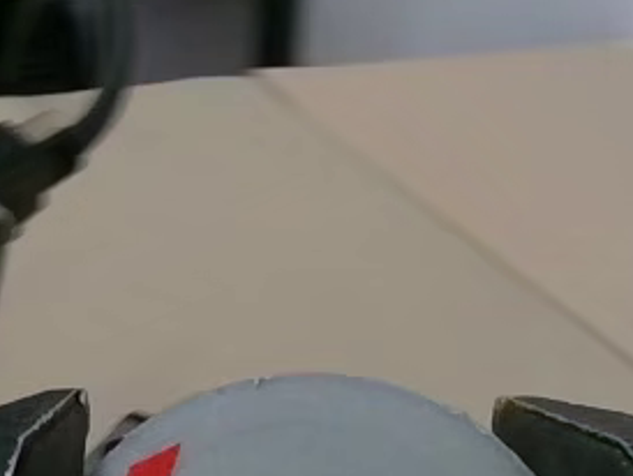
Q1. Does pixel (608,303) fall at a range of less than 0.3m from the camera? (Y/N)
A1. N

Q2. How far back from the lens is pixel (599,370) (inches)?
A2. 15.2in

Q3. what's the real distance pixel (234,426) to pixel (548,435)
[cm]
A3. 3.1cm

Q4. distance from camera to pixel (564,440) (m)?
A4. 0.088m

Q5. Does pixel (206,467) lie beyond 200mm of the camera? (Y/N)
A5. N

